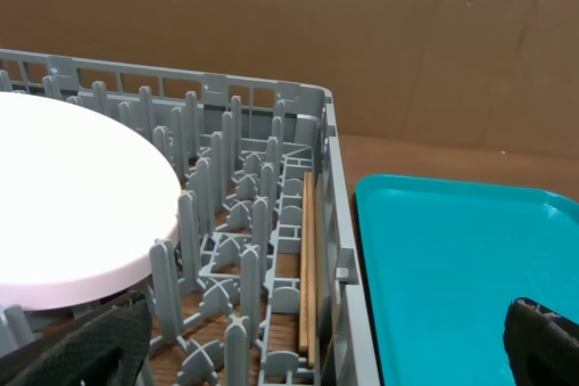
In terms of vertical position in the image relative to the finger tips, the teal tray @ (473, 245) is further up.
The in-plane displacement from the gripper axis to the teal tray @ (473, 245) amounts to 15.5 centimetres right and 16.4 centimetres down.
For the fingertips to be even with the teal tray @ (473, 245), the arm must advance 25.7 centimetres.
